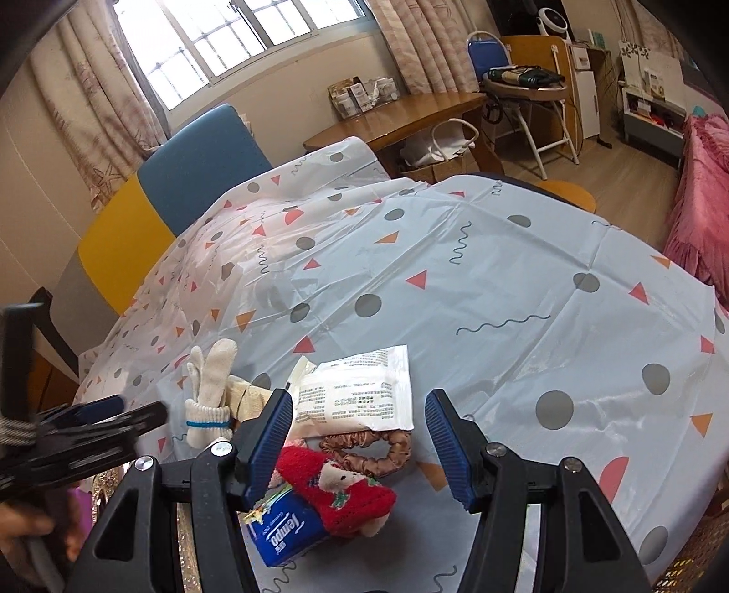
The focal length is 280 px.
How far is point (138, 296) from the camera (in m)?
0.731
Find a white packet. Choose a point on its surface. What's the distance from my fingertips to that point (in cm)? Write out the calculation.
Where the fingertips would meet: at (360, 395), depth ≈ 12.9 cm
White packet: at (356, 392), depth ≈ 21.7 cm
Ahead = object depth − fingertip depth = 21.7 − 12.9 = 8.8 cm
Right of the fingertips ≈ -0.2 cm
Down from the fingertips ≈ 2.2 cm
Distance = √(ahead² + right² + down²) = √(8.8² + (-0.2)² + 2.2²) = 9.1 cm
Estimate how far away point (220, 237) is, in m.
0.497
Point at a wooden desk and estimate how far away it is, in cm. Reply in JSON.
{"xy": [410, 114], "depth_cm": 68.1}
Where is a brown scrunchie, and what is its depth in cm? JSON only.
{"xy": [369, 452], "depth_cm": 21.0}
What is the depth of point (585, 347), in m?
0.176
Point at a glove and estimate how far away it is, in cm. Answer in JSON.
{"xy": [210, 392], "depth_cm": 25.8}
